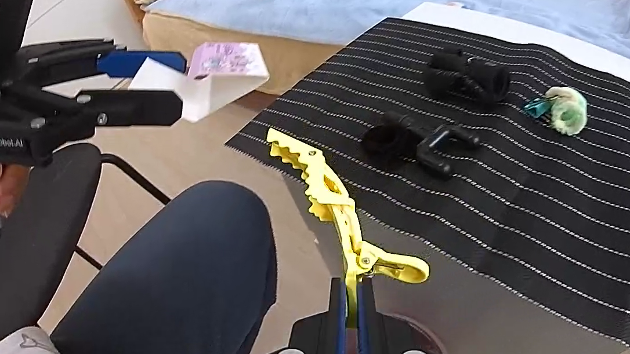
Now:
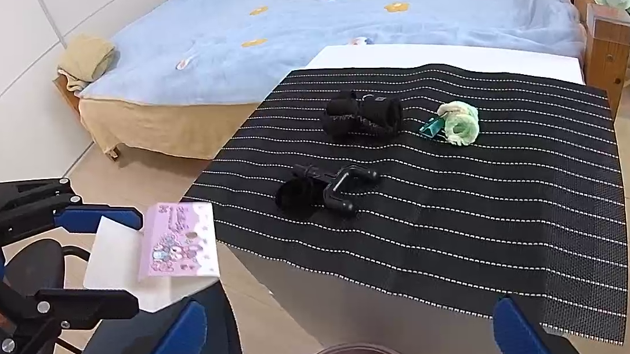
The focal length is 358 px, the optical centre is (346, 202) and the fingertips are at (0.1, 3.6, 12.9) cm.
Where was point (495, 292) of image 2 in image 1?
[581, 296]
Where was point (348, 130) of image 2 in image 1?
[448, 89]
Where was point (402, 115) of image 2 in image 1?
[509, 86]
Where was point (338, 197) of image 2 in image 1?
[434, 155]
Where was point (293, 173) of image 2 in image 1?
[384, 119]
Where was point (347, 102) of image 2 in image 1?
[455, 59]
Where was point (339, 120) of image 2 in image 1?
[442, 75]
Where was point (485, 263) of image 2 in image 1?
[575, 263]
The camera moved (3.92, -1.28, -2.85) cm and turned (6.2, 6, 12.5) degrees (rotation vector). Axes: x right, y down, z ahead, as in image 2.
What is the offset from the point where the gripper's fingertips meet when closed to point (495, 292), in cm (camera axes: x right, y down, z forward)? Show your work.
Match in image 1: (581, 296)
Lens distortion: too large to triangulate
Depth by eye ~ 22.1 cm
Right of the camera ~ 10.0 cm
Down from the camera ~ 6.1 cm
Offset = (right, down, depth) - fingertips = (10.0, 6.1, 22.1) - (0.1, 3.6, 12.9) = (9.9, 2.5, 9.2) cm
Between the fingers? no
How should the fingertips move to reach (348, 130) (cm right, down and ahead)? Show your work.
Match in image 1: (448, 89)
Lens distortion: too large to triangulate
Depth by eye ~ 36.6 cm
Right of the camera = (x - centre x) * depth / focal length = (348 - 346) * 36.6 / 358 = 0.2 cm
Down from the camera = (y - centre y) * depth / focal length = (130 - 202) * 36.6 / 358 = -7.4 cm
Offset = (right, down, depth) - fingertips = (0.2, -7.4, 36.6) - (0.1, 3.6, 12.9) = (0.1, -11.0, 23.7) cm
Between the fingers? no
